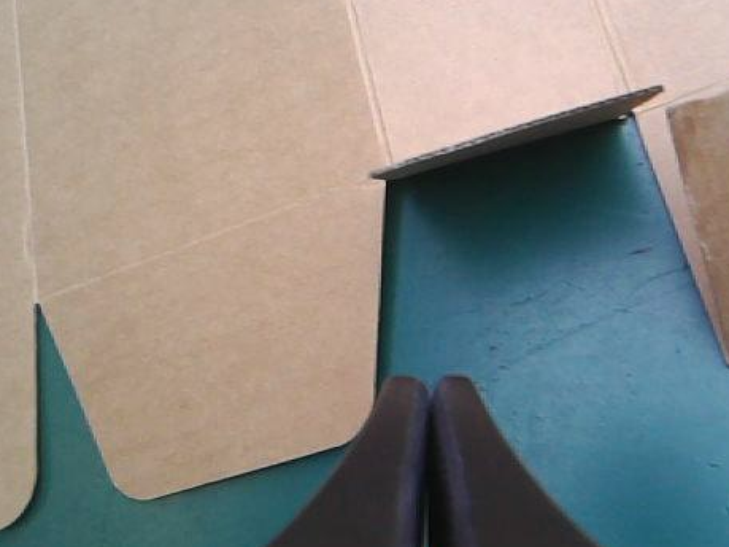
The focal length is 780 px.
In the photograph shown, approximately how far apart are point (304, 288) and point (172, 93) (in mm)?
121

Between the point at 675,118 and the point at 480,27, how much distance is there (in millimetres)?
124

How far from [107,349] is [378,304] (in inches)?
5.06

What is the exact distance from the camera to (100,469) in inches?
13.81

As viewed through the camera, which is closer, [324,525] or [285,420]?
[324,525]

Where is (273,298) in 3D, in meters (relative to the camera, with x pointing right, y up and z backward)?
(-0.038, -0.010, -0.333)

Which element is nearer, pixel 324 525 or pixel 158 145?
pixel 324 525

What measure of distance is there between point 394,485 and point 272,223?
0.26 metres

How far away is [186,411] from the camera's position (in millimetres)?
339

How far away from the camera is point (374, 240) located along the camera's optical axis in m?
0.32

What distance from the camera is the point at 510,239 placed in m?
0.30

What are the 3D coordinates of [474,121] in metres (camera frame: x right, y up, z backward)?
(0.045, 0.062, -0.316)

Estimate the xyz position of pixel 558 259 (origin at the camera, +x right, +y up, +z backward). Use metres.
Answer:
(0.074, 0.005, -0.296)

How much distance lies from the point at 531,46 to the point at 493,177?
5.7 cm

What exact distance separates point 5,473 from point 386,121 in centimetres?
22.9

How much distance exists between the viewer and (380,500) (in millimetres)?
85

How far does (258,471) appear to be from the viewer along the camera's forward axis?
324mm

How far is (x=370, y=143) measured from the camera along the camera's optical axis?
330 mm

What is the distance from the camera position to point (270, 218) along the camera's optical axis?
0.34m

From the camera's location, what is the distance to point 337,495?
0.283 ft
